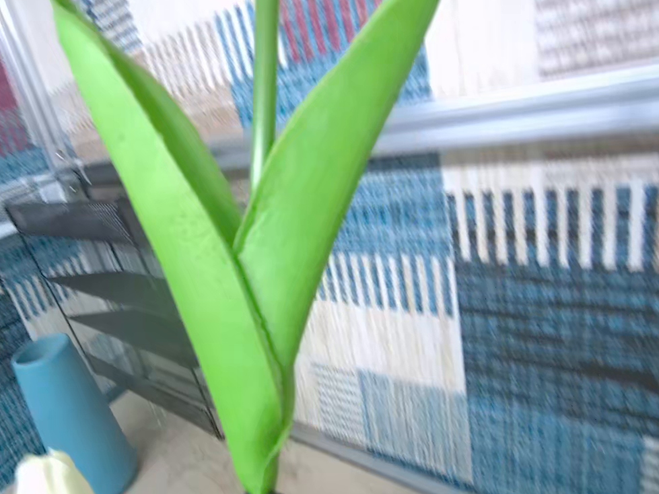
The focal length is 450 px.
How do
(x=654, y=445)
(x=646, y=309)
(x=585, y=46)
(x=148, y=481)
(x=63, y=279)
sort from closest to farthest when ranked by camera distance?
(x=585, y=46) → (x=646, y=309) → (x=654, y=445) → (x=148, y=481) → (x=63, y=279)

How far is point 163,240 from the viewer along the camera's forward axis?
3.32 inches

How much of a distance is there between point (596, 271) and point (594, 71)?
13.9 cm

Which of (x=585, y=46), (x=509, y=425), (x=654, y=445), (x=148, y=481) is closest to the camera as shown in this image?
(x=585, y=46)

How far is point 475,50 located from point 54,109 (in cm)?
65.3

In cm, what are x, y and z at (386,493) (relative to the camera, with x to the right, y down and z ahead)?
(6.0, 26.3, 52.1)

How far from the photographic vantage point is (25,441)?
70.1cm

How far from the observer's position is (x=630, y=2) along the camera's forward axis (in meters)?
0.31

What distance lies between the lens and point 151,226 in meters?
0.09

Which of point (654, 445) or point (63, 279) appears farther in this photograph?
point (63, 279)

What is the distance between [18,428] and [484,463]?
28.30 inches

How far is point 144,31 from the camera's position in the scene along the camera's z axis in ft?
1.70

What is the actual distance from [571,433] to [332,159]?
45.7 cm

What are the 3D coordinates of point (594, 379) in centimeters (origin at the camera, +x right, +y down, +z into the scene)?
(21.6, 10.6, 41.9)

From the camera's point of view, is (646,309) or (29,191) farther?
(29,191)

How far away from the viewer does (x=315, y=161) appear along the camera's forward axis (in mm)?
83

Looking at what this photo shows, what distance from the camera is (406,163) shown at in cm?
42.7

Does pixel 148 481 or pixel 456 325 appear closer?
pixel 456 325

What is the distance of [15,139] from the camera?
68.3cm

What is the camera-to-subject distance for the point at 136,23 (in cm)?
51.8

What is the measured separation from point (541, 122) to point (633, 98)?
0.146ft

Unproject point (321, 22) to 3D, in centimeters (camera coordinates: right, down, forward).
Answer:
(-1.1, -18.1, 40.6)

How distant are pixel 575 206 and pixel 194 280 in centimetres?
35.5
